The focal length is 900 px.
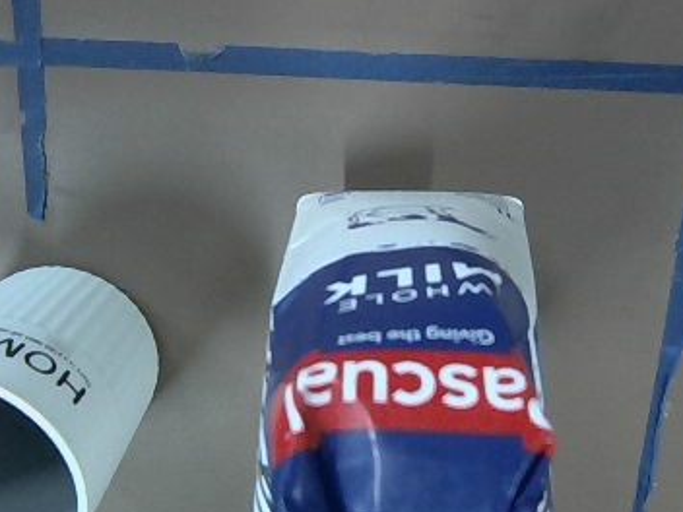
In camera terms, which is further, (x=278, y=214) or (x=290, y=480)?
(x=278, y=214)

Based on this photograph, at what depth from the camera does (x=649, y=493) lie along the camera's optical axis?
0.364m

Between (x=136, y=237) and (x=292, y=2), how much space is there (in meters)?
0.106

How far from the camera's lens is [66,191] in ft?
1.107

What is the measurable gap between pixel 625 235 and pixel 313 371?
210 millimetres

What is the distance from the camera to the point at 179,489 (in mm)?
379

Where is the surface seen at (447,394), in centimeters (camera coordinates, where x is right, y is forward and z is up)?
(1.7, 14.4, -2.2)

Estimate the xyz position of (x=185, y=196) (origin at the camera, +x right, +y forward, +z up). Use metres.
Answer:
(-0.058, 0.335, 0.022)

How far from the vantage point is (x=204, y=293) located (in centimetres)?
34.8

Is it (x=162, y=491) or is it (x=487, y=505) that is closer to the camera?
(x=487, y=505)

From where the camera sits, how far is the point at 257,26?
1.023 ft

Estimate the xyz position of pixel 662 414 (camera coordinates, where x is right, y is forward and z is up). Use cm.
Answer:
(12.6, 35.2, -6.2)

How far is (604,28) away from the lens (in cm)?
30.4

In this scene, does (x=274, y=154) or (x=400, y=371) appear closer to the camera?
(x=400, y=371)

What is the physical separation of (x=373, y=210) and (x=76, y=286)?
0.516 feet

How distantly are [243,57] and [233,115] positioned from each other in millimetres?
21

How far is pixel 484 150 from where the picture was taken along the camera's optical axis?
1.053 feet

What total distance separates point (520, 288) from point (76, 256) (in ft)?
0.681

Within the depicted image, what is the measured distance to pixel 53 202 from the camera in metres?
0.340

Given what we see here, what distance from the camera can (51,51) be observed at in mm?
320

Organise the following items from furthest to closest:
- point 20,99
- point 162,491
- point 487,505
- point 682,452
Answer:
point 162,491
point 682,452
point 20,99
point 487,505

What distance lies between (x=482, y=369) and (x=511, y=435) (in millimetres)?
12

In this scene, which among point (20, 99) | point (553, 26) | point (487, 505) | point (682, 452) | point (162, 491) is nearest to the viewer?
point (487, 505)
